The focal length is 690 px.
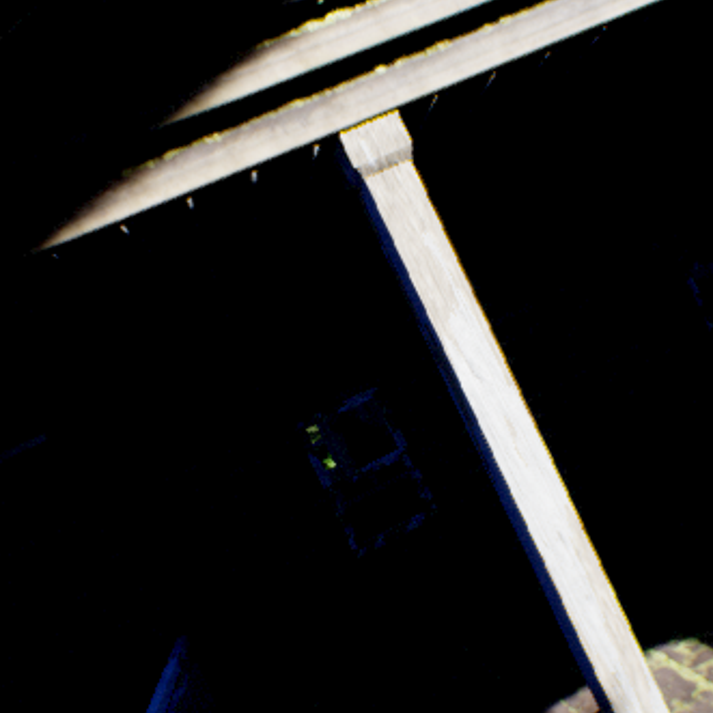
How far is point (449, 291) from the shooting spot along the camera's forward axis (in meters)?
2.58

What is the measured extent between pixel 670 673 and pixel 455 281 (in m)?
3.52

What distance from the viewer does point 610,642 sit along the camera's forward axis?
2516 mm

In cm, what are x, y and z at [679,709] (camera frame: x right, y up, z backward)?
(199, -218, -407)

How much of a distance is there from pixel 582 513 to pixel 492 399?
580 cm

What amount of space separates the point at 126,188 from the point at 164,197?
0.13 meters

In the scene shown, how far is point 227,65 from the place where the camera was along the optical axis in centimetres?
256

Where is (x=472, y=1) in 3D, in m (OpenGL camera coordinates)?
(0.45, 1.34, -2.71)

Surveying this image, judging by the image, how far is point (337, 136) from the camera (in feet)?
8.48

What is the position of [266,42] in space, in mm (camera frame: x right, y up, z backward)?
(-323, 1131, -2586)

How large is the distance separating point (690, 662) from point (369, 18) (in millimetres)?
4389

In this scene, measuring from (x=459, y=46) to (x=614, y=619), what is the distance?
2.24m

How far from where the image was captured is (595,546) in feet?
23.8

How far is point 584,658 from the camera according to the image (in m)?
2.56

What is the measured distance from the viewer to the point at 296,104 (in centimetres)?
258

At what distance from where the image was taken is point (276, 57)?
2.59m

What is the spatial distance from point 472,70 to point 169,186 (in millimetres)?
1220

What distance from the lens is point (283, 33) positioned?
8.53 ft
